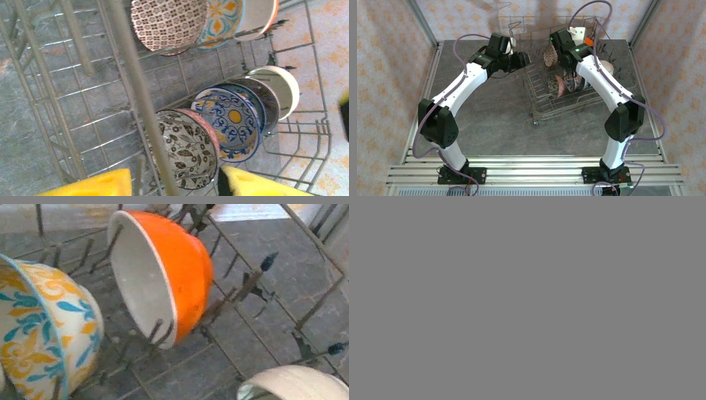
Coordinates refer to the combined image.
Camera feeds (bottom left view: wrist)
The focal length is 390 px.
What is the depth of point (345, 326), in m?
0.51
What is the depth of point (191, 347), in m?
0.42
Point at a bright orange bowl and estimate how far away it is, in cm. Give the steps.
Pixel: (168, 271)
Edges: (141, 211), (188, 334)
Size in the image = sqrt((188 - 141)^2 + (334 - 211)^2) = 132 px
Real size: about 10.1 cm
Depth = focal length * real size / size in the image = 390 * 10.1 / 132 = 29.8 cm
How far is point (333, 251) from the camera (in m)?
0.63
